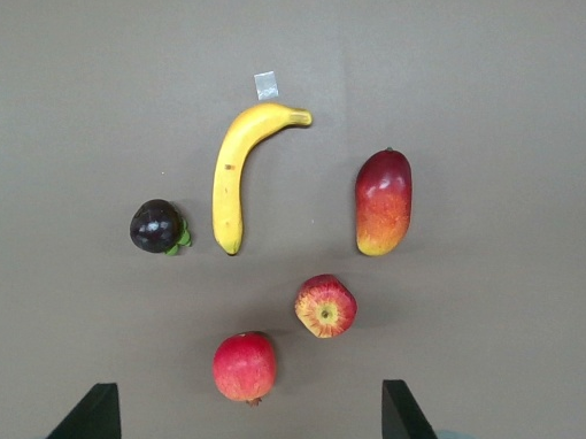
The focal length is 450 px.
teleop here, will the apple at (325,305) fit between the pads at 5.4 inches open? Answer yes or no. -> yes
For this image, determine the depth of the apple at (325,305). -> 19.7 inches
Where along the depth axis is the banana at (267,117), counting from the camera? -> 19.7 inches
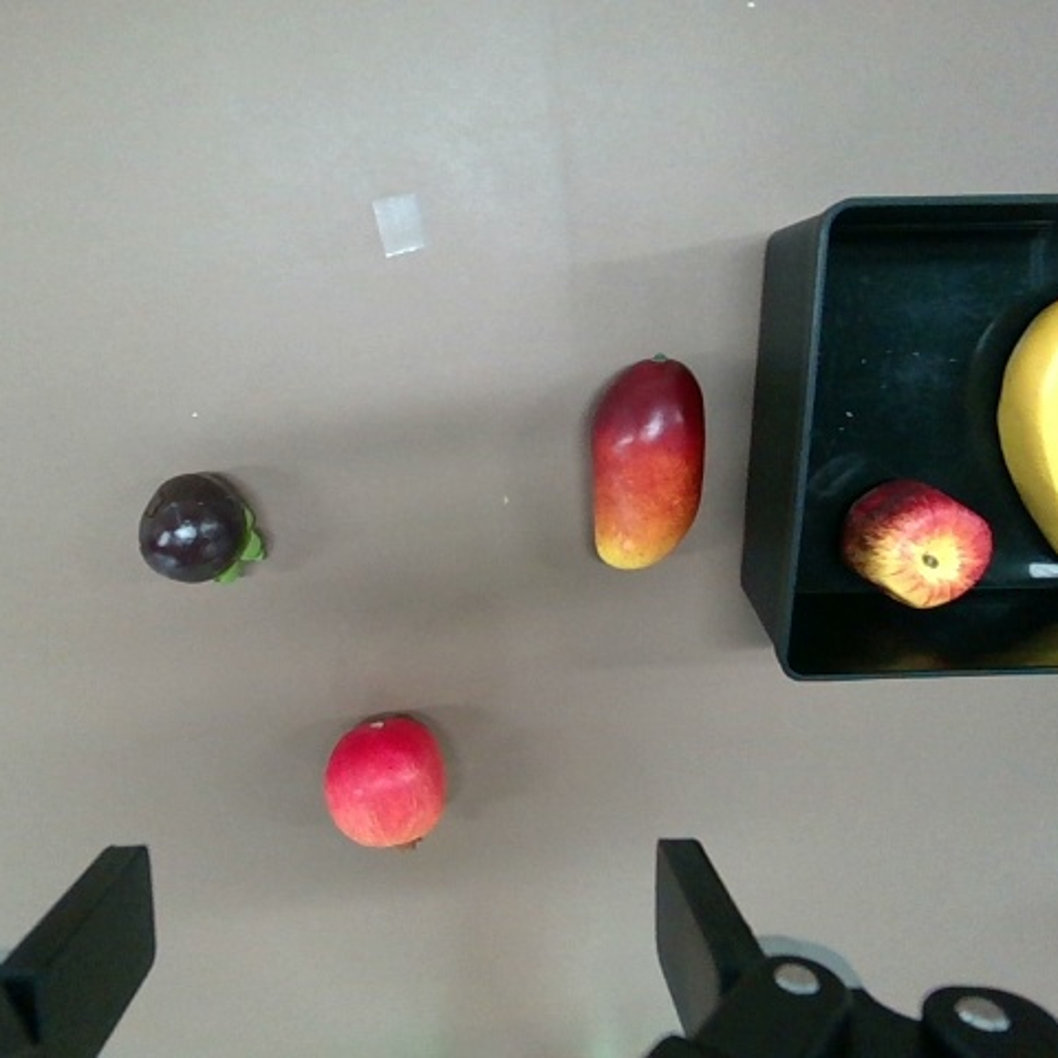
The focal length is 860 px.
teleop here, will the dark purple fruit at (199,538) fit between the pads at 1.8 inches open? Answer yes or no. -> no
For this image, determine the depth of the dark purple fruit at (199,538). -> 18.6 inches
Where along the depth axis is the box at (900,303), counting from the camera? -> 19.3 inches
